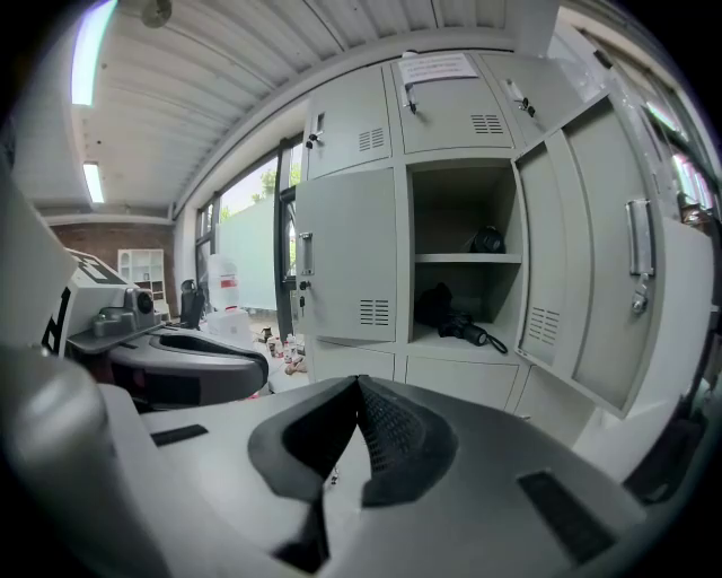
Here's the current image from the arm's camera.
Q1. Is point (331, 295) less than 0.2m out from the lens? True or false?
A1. False.

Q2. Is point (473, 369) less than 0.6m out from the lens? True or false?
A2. True.

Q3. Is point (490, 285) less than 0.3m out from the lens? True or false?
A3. False.

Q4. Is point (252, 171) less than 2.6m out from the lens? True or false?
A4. True.

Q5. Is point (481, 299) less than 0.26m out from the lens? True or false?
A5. False.

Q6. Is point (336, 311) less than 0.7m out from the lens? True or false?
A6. True.

